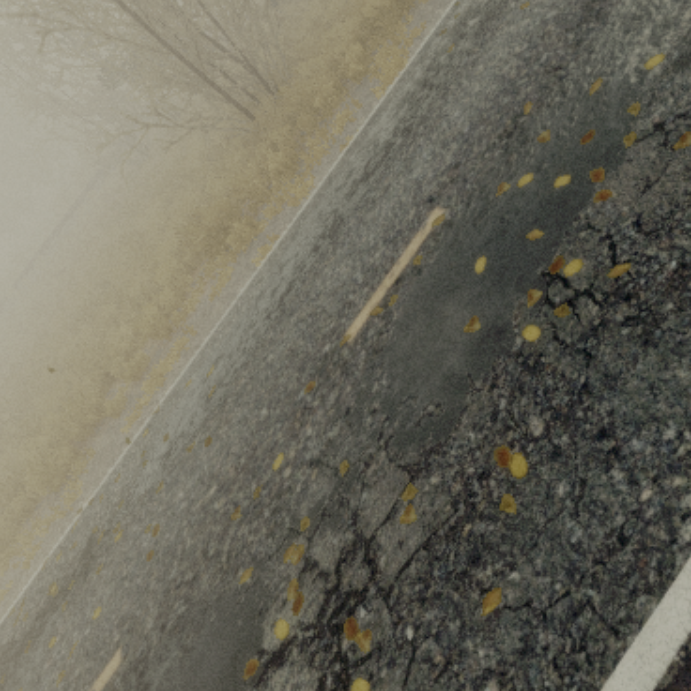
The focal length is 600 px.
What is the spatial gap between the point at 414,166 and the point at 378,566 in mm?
4095

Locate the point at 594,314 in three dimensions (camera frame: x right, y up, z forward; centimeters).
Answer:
(155, 19, 355)

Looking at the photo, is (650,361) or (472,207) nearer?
(650,361)

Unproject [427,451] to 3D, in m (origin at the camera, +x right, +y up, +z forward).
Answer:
(0.58, -0.71, 4.20)

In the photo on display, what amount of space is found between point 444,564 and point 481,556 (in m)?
0.28

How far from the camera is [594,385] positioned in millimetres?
3351

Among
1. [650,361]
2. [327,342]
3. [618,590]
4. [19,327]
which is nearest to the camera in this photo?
[618,590]

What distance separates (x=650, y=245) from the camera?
3422 millimetres

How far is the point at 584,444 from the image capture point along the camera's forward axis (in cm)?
325

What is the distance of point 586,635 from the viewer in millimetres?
2871

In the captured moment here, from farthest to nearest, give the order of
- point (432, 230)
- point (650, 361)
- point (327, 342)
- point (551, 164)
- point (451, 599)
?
point (327, 342)
point (432, 230)
point (551, 164)
point (451, 599)
point (650, 361)

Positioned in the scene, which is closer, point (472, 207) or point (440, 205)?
point (472, 207)

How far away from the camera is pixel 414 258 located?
544 centimetres

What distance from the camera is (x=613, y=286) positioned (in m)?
3.52

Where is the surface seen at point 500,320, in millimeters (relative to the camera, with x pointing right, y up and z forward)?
(1115, 189, 4176)

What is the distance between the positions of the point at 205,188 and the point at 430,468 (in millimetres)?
11543

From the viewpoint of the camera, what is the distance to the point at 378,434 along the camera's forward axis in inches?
185

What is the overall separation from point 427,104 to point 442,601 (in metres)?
5.53

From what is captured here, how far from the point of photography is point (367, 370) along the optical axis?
5208mm

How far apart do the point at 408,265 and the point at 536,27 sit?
2.92 meters

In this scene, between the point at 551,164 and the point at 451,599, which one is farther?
the point at 551,164

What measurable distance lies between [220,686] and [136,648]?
61.5 inches

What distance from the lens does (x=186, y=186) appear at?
16984 millimetres
